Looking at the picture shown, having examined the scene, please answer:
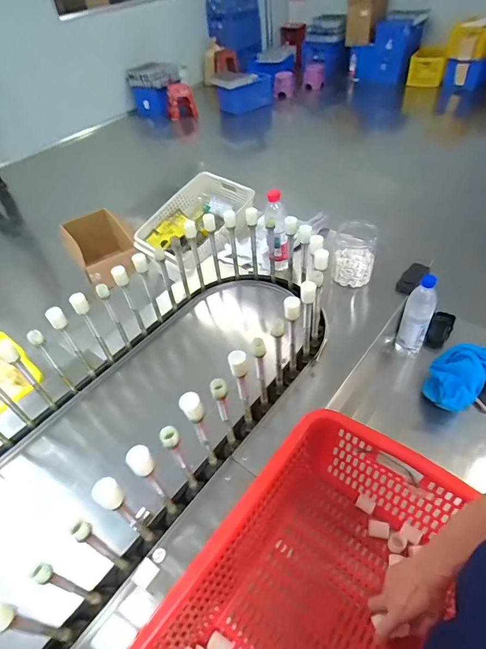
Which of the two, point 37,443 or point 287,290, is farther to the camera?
point 287,290

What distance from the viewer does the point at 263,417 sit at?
74.8 centimetres

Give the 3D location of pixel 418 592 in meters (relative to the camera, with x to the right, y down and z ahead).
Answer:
(0.266, 0.405, 0.569)

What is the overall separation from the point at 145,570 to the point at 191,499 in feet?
0.42

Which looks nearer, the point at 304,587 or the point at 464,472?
the point at 304,587

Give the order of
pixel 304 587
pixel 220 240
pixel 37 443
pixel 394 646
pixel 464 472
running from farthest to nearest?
1. pixel 220 240
2. pixel 464 472
3. pixel 37 443
4. pixel 304 587
5. pixel 394 646

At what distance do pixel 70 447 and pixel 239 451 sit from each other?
1.250 feet

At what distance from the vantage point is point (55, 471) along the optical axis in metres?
0.79

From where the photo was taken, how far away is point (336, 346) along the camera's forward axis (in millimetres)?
980

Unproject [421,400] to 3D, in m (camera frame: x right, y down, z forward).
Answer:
(0.439, 0.186, 0.924)

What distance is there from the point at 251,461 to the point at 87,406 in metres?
0.40

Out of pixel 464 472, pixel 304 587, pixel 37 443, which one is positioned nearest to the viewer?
pixel 304 587

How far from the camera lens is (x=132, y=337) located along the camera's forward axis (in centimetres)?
88.7

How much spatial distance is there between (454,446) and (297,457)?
44.0cm

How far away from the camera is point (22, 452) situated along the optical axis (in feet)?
2.48

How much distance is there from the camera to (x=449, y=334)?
3.548ft

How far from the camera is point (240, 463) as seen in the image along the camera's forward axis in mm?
689

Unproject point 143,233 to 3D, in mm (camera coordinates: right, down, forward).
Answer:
(-319, -293, 1203)

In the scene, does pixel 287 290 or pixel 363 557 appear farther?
pixel 287 290

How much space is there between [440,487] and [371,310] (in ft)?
1.44

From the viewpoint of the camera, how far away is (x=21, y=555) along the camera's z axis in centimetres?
72.5

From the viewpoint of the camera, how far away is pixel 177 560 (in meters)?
0.60

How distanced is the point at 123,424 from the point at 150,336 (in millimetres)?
231
